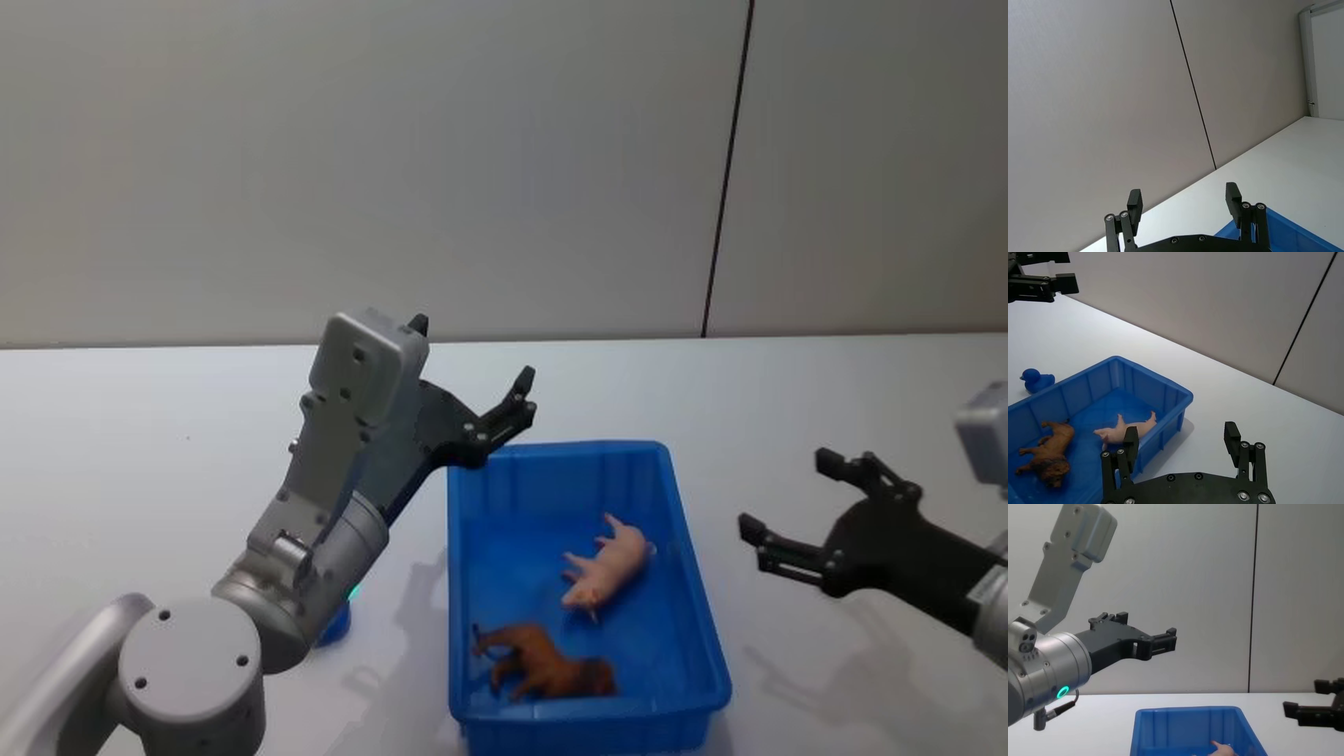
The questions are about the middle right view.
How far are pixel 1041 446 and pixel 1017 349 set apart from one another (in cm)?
36.8

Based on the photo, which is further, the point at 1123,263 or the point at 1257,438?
the point at 1123,263

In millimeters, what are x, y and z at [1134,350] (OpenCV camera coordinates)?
(-110, -74, 558)

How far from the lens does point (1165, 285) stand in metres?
0.560

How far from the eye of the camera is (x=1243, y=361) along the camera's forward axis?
0.520 m

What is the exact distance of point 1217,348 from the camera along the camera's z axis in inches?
21.65

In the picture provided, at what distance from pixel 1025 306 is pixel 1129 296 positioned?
0.389 m

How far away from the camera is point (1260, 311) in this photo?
0.446 meters

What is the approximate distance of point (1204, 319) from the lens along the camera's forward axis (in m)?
0.536

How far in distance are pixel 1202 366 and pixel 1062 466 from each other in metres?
0.374

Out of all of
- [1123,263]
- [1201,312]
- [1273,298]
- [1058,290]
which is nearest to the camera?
[1058,290]

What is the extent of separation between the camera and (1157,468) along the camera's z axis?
0.295 meters

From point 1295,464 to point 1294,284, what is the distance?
1.057 ft

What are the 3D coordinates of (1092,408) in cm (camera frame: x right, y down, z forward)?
(-14.7, 5.3, 36.7)

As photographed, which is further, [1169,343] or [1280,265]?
[1169,343]

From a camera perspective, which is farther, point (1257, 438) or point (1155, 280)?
point (1155, 280)

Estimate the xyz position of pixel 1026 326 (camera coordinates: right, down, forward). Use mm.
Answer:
(-439, -153, 606)

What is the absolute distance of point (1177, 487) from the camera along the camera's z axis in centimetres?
10.5

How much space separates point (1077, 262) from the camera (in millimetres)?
740

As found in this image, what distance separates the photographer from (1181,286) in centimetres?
53.4

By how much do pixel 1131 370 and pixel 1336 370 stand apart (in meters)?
0.400

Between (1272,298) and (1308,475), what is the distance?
1.084ft

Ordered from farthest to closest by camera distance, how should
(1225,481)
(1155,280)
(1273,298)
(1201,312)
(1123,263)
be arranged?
(1123,263)
(1155,280)
(1201,312)
(1273,298)
(1225,481)
